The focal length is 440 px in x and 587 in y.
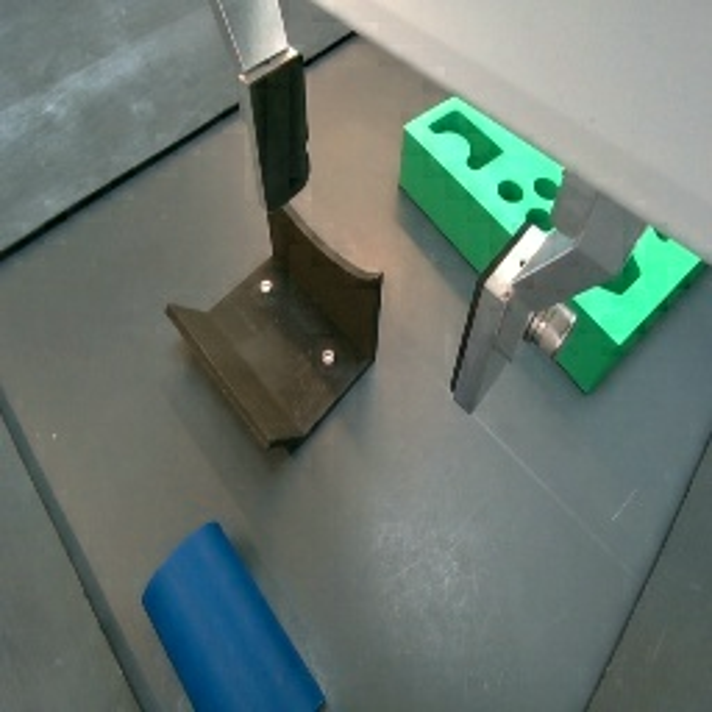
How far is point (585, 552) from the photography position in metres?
0.281

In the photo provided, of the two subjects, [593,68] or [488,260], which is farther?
[488,260]

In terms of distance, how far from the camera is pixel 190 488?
0.980ft

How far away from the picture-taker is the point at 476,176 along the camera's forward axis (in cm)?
36.8

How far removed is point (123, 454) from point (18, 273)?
18.6 cm

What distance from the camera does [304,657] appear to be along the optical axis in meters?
0.254

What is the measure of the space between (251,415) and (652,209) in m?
0.247

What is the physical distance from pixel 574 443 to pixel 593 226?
265 millimetres

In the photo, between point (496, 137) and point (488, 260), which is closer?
point (488, 260)

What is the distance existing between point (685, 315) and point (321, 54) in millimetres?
449

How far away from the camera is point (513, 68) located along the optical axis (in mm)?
68

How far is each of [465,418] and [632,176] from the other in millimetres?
272

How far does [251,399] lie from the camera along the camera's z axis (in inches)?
11.73

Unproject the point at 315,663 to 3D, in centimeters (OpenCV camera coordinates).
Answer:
(-1.9, 13.5, 25.3)

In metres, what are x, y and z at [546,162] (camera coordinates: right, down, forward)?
(0.173, -0.127, 0.376)

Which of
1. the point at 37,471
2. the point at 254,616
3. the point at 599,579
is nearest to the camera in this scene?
the point at 254,616

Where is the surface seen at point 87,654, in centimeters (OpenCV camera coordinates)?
(-14.4, 12.4, 23.7)

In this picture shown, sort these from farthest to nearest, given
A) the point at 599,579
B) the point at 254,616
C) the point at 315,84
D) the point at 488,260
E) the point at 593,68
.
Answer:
the point at 315,84 → the point at 488,260 → the point at 599,579 → the point at 254,616 → the point at 593,68

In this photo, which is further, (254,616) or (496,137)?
(496,137)

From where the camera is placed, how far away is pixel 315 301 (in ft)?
1.185

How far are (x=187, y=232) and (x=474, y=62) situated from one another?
37.9 centimetres

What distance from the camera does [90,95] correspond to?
1.361 feet

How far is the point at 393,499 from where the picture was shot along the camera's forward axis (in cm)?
29.6
